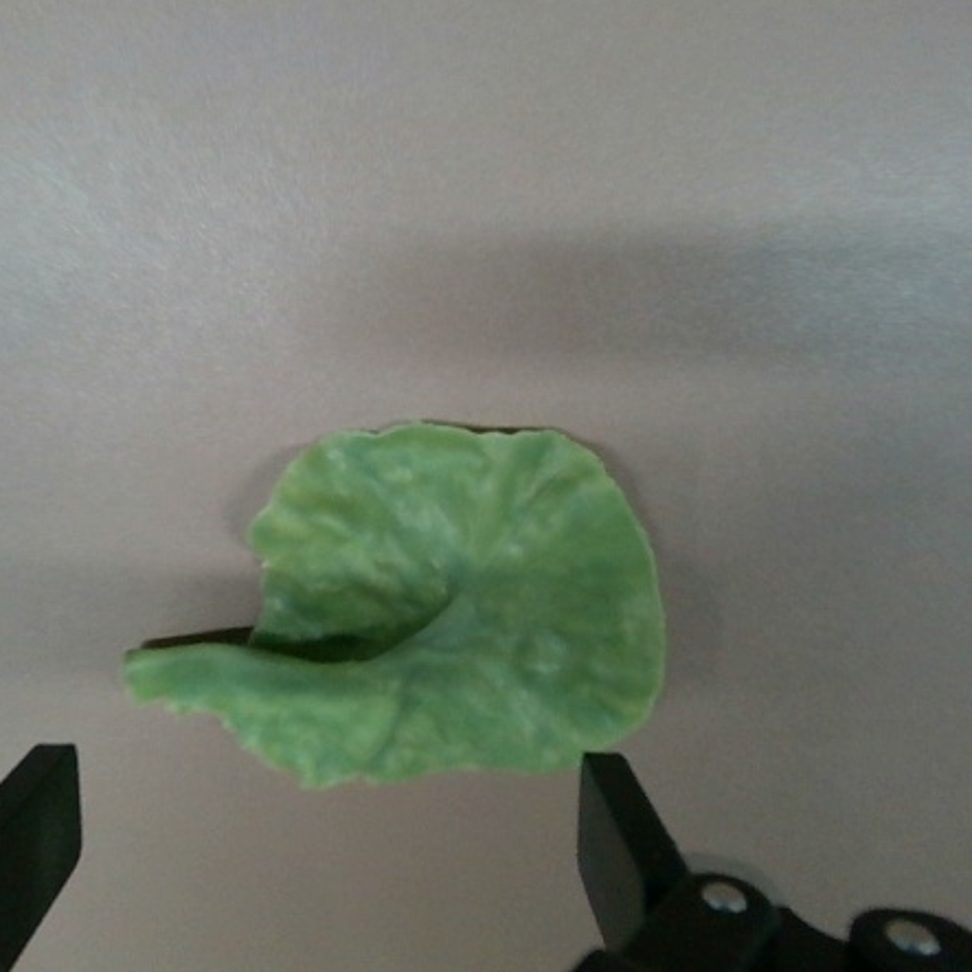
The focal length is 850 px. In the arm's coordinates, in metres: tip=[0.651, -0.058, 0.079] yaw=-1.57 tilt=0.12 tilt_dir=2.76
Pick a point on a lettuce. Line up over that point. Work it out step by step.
Lettuce: at (461, 615)
Where the gripper would land: (358, 642)
Offset right in the image ~ 0.029 m
Offset up in the image ~ 0.009 m
Image right, in the arm's axes = (cos(yaw), sin(yaw)) = (cos(-1.57), sin(-1.57)) = (0.001, -1.000)
Image up, in the arm's axes = (-sin(yaw), cos(yaw)) = (1.000, 0.001)
Move = offset right * image right + offset up * image up = 0.029 * (0.001, -1.000) + 0.009 * (1.000, 0.001) = (0.009, -0.029) m
Goal = tip + move = (0.651, -0.058) + (0.009, -0.029) = (0.660, -0.087) m
Length of the move = sqrt(0.009**2 + (-0.029)**2) = 0.030 m
Already lined up (within 0.02 m)? 0.030 >= 0.02, so no
